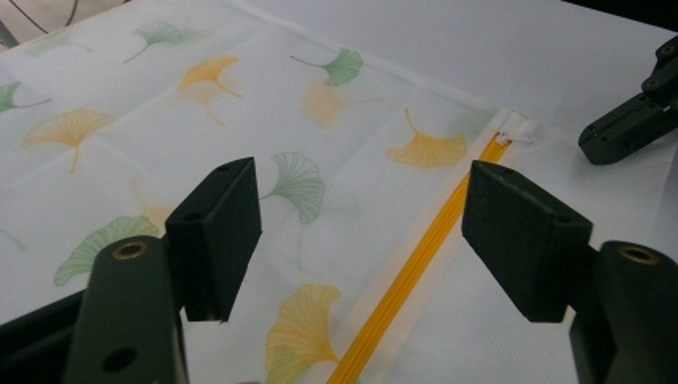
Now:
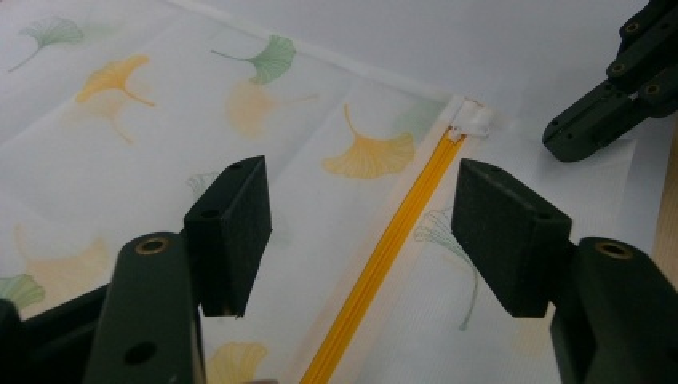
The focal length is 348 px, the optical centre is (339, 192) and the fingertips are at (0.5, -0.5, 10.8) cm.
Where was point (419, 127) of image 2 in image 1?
[471, 131]
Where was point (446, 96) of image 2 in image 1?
[495, 108]
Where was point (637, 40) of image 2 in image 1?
[671, 60]
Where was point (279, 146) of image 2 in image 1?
[348, 136]
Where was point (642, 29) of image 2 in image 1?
[675, 52]
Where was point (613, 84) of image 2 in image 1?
[647, 96]
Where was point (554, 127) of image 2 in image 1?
[589, 131]
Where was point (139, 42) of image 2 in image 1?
[229, 46]
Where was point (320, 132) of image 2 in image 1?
[384, 128]
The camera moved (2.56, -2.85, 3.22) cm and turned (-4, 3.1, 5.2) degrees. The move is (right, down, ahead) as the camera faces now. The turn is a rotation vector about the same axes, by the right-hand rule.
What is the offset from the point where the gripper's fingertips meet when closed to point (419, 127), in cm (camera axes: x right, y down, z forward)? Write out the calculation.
Same point in image 1: (471, 131)
Lens distortion: small
Without the rotation = (471, 131) rotated by (4, -3.1, -5.2) degrees = (445, 96)
Shift in y = 96 − 127 = -31 px
Pixels from centre = 96 − 192 = -96 px
Depth = (focal length × move down − pixels from centre × move ahead) ÷ shift = (348 × (-2.85) − (-96) × 3.22) ÷ (-31) = (-991.8 − (-309.12)) ÷ (-31) = -682.68 ÷ (-31) = 22.0 cm
Right of the camera = (x − centre x) × depth ÷ focal length = (419 − 339) × 22.0 ÷ 348 = 5.1 cm
Down from the camera = (y − centre y) × depth ÷ focal length = (127 − 192) × 22.0 ÷ 348 = -4.1 cm
From the fingertips = (right, down, depth) − fingertips = (5.1, -4.1, 22.0) − (0.5, -0.5, 10.8) = (4.6, -3.6, 11.2) cm
If I closed now, would that point be between the fingertips? no
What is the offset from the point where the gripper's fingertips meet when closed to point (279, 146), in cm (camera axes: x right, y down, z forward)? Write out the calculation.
Same point in image 1: (348, 136)
Lens distortion: small
Without the rotation = (348, 136) rotated by (4, -3.1, -5.2) degrees = (323, 111)
Shift in x = 323 − 279 = 44 px
Pixels from centre = 323 − 339 = -16 px
Depth = (focal length × move right − pixels from centre × move ahead) ÷ shift = (348 × 2.56 − (-16) × 3.22) ÷ 44 = (890.88 − (-51.52)) ÷ 44 = 942.4 ÷ 44 = 21.4 cm
Right of the camera = (x − centre x) × depth ÷ focal length = (279 − 339) × 21.4 ÷ 348 = -3.7 cm
Down from the camera = (y − centre y) × depth ÷ focal length = (146 − 192) × 21.4 ÷ 348 = -2.8 cm
From the fingertips = (right, down, depth) − fingertips = (-3.7, -2.8, 21.4) − (0.5, -0.5, 10.8) = (-4.2, -2.3, 10.6) cm
If I closed now, would that point be between the fingertips? no
